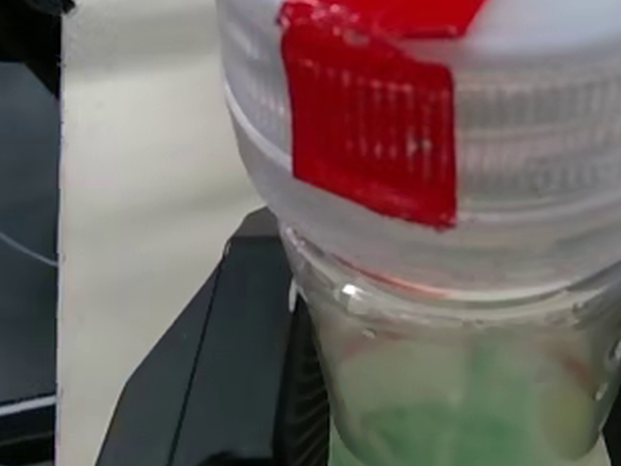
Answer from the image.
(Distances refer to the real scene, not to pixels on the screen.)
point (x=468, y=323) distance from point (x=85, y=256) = 24.9 centimetres
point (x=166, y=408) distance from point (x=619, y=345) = 3.9 centimetres
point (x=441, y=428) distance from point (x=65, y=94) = 31.7 centimetres
